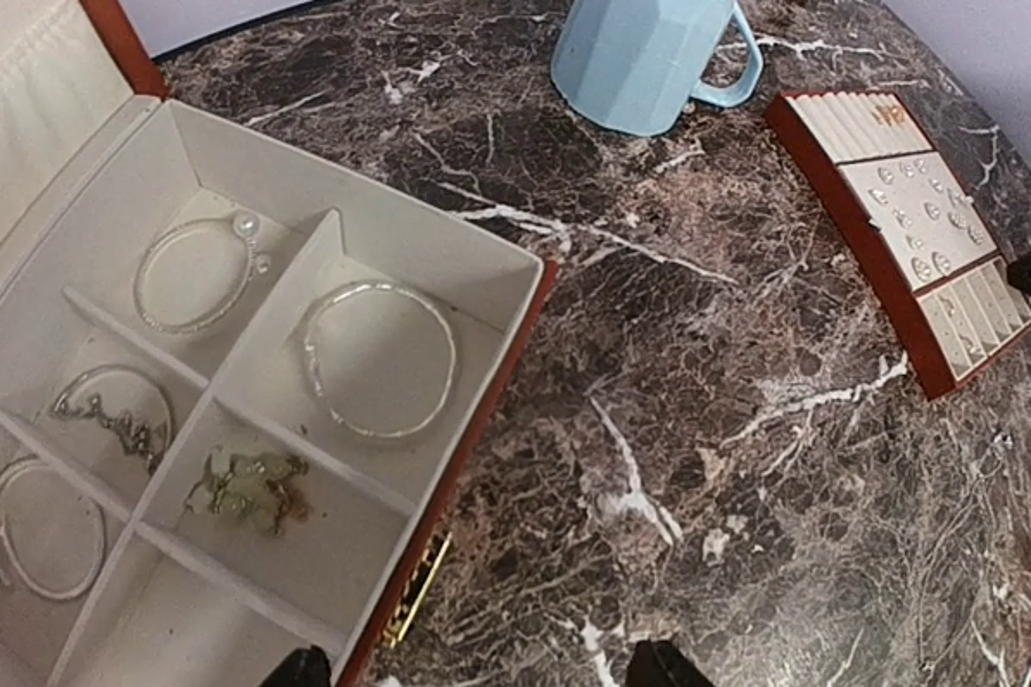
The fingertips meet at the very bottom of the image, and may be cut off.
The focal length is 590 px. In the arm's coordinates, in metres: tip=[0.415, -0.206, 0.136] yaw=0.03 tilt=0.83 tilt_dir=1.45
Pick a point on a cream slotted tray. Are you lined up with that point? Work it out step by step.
Cream slotted tray: pixel (116, 679)
Where the gripper would land if lowered straight down: (430, 637)
Error right in the picture ≈ -0.123 m
Error up in the picture ≈ -0.027 m
Picture right, in the arm's axes = (cos(yaw), sin(yaw)) = (cos(0.03), sin(0.03)) = (1.000, 0.030)
Picture up, in the arm's axes = (-sin(yaw), cos(yaw)) = (-0.030, 1.000)
Move = error right × picture right + error up × picture up = -0.123 × (1.000, 0.030) + (-0.027) × (-0.030, 1.000) = (-0.122, -0.031) m
Goal = tip + move = (0.415, -0.206) + (-0.122, -0.031) = (0.293, -0.237) m
Length of the move = √((-0.122)² + (-0.031)²) = 0.126 m
Lined up (within 0.02 m)? 0.126 ≥ 0.02, so no
